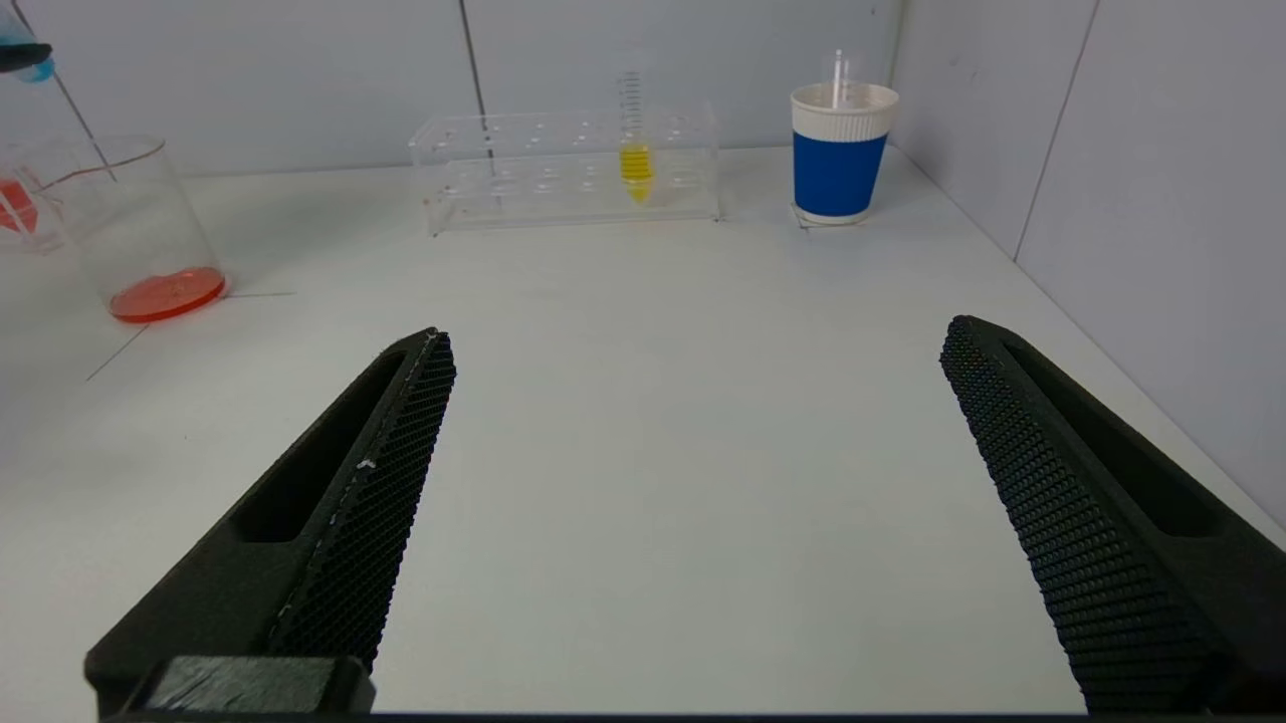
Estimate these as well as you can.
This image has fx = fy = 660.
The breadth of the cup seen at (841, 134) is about 0.063 m.
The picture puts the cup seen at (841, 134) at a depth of 0.460 m.
